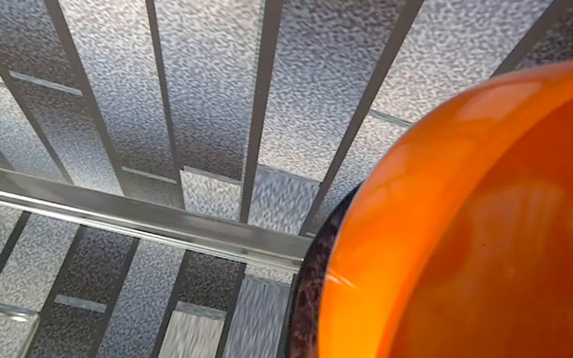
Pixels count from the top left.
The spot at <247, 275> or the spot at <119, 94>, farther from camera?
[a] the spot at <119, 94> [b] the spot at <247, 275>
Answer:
b
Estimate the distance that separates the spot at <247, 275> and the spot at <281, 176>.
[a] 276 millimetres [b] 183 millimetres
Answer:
a
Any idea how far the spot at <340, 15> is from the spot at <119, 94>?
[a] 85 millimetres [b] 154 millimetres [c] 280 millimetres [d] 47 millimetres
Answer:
c
